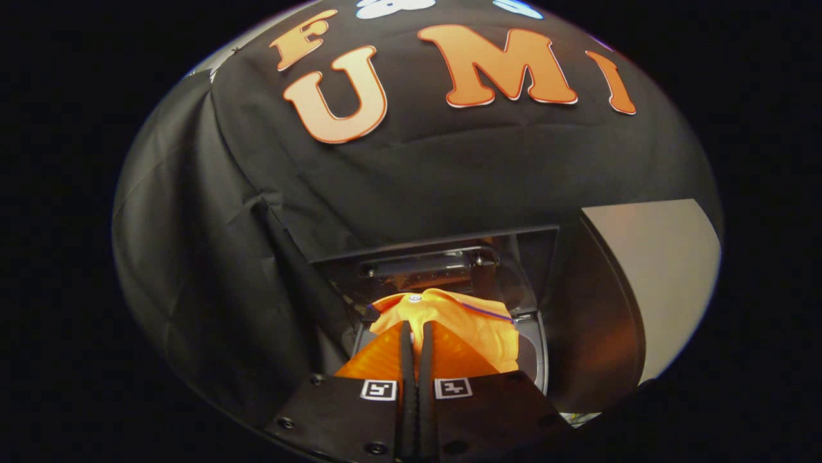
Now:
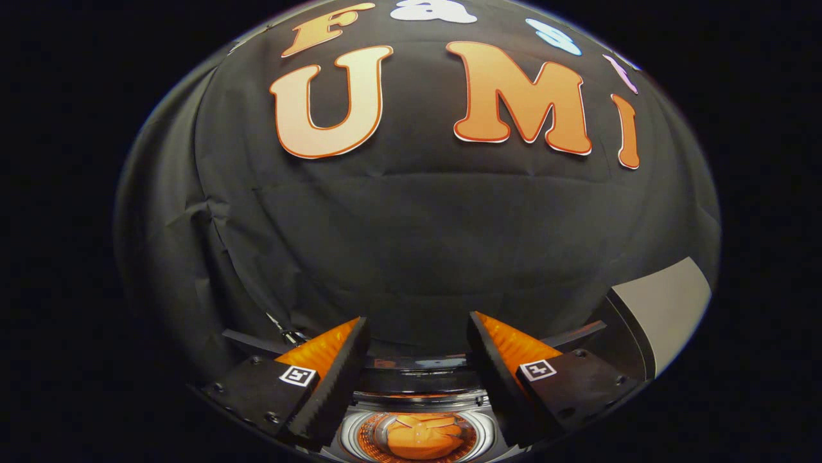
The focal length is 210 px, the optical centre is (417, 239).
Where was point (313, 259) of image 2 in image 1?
[361, 220]
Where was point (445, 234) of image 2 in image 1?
[463, 182]
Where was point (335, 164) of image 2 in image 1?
[361, 142]
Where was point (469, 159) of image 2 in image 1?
[467, 120]
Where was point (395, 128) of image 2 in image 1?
[400, 107]
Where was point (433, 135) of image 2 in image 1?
[432, 107]
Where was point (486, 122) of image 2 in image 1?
[472, 89]
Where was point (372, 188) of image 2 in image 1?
[397, 155]
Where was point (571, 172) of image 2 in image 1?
[562, 118]
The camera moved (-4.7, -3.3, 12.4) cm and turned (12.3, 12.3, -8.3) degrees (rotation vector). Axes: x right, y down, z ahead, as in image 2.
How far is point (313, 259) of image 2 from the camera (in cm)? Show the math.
Same point in image 1: (361, 220)
Lens distortion: too large to triangulate
Depth by eye ≈ 60.6 cm
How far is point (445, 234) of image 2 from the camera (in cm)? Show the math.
Same point in image 1: (463, 182)
Lens distortion: too large to triangulate
Depth by eye ≈ 51.8 cm
